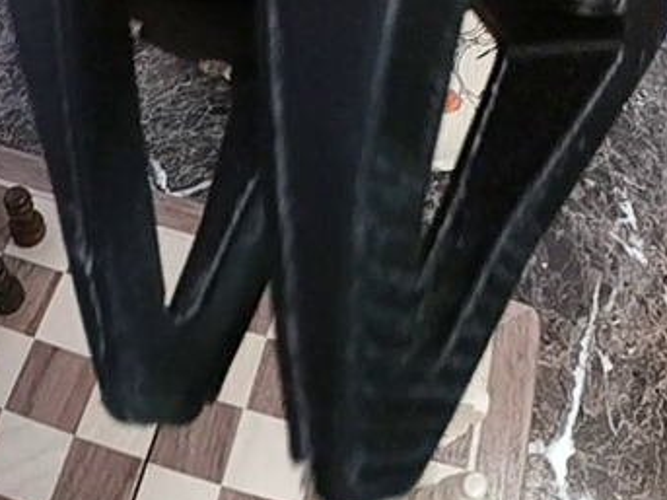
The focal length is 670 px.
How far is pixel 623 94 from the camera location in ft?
0.257

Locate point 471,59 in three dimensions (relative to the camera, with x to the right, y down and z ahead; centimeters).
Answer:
(8.6, -11.9, 39.9)

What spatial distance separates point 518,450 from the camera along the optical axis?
0.841 feet

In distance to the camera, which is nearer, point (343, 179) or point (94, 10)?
point (343, 179)

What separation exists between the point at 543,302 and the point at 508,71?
10.25 inches

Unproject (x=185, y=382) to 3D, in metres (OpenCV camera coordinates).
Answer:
(-0.021, 0.019, 0.093)

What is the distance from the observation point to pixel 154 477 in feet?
0.729

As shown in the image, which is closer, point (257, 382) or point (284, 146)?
point (284, 146)

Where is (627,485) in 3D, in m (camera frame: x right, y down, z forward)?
(0.140, 0.110, 0.283)

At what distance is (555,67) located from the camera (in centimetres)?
8.0

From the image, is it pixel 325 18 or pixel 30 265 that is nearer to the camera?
pixel 325 18

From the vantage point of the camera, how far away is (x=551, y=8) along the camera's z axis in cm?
7.4

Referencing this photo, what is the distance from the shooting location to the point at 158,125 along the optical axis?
0.335 meters

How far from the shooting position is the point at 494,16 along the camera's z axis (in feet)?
0.252

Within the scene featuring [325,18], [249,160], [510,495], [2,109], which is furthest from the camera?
[2,109]

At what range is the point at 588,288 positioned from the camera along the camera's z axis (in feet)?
1.105

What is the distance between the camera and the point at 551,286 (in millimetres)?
332

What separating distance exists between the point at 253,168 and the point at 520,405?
7.82 inches

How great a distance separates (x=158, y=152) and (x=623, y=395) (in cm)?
26.3

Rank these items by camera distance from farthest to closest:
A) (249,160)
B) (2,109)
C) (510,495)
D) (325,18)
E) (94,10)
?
(2,109)
(510,495)
(249,160)
(94,10)
(325,18)

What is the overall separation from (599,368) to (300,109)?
301 mm

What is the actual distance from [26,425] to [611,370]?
0.269m
